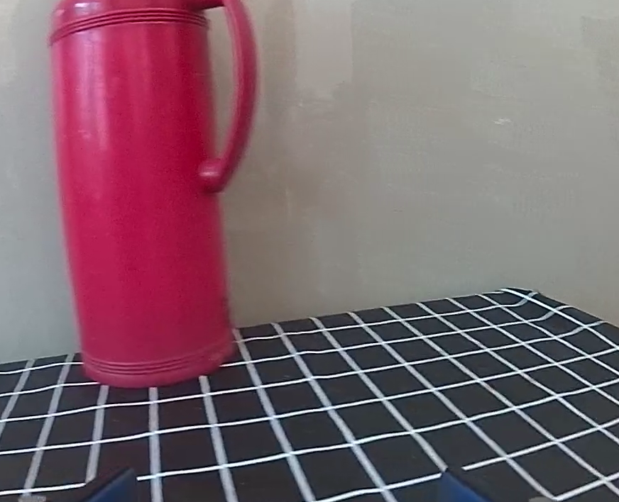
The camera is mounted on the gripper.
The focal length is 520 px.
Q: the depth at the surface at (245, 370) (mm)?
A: From the viewpoint of this photo, the surface at (245, 370) is 401 millimeters away.
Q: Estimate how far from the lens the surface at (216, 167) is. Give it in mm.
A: The surface at (216, 167) has a depth from the camera of 380 millimeters.
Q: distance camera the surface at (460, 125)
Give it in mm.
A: The camera is separated from the surface at (460, 125) by 557 millimeters.
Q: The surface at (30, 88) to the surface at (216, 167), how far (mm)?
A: The estimated distance from the surface at (216, 167) to the surface at (30, 88) is 219 millimeters.
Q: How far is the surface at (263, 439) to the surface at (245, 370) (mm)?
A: The surface at (245, 370) lies at a distance from the surface at (263, 439) of about 104 millimeters.
